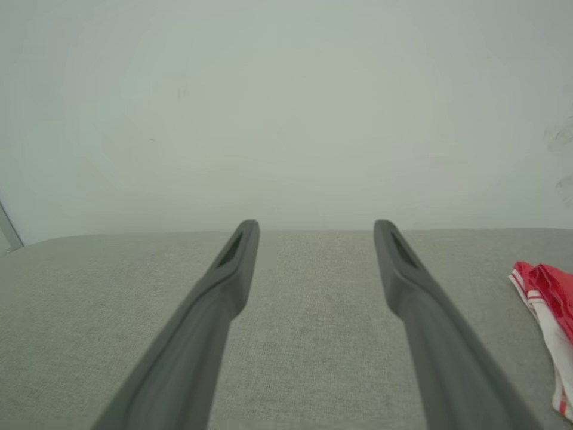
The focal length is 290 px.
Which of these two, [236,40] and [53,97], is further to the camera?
[53,97]

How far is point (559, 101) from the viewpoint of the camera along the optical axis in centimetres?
44.9

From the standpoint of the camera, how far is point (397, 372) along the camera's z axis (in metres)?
0.23

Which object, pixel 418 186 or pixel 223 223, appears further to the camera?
pixel 223 223

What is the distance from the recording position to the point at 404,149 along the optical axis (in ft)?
1.81

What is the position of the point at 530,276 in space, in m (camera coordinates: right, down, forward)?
(0.244, 0.062, 0.265)

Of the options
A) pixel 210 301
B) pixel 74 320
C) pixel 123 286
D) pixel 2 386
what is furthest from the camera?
pixel 123 286

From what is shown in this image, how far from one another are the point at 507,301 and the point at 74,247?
70.0 centimetres

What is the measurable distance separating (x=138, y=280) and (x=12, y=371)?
0.15m

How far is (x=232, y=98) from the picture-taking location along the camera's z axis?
0.60 m

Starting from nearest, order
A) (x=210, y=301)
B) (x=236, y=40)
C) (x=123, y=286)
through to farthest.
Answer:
(x=210, y=301)
(x=123, y=286)
(x=236, y=40)

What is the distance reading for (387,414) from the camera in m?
0.20

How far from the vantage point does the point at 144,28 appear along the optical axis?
59.7 cm

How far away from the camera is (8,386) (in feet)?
0.92

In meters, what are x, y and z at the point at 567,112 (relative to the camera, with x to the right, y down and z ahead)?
(0.494, -0.181, 0.451)

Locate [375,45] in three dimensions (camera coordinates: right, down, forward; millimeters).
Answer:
(157, -302, 497)

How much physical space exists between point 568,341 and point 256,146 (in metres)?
0.57

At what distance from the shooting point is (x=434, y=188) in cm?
56.8

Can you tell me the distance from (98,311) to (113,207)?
1.740 ft

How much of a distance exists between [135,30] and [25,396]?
0.64 meters

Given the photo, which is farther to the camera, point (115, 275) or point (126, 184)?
point (126, 184)

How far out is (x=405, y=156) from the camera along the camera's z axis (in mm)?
558

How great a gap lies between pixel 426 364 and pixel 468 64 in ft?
1.89
